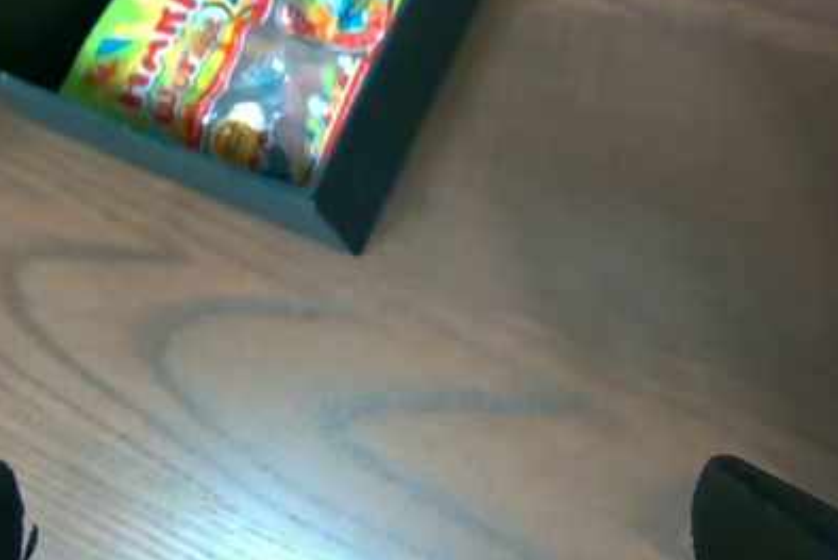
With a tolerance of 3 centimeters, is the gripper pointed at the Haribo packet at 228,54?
No.
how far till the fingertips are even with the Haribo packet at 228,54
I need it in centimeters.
28.1 centimeters.
